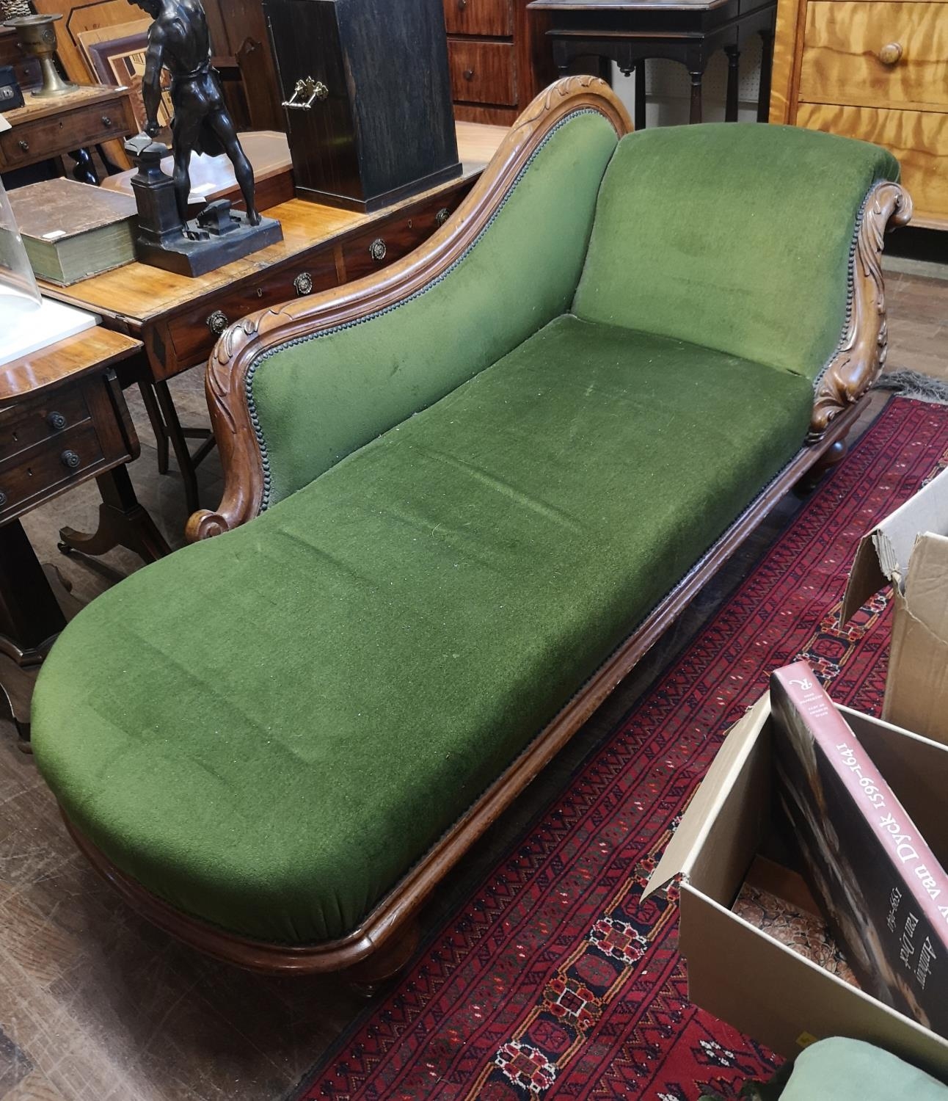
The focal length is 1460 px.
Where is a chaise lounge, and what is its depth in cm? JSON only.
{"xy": [462, 520], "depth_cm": 235.8}
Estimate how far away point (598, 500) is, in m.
2.372
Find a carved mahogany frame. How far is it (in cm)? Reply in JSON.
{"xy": [244, 499], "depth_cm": 242.1}
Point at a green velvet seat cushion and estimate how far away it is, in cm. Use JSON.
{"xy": [396, 623], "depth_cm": 217.7}
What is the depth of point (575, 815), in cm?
240.4
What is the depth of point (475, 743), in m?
2.069
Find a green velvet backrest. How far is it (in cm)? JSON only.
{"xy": [436, 318], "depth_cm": 267.5}
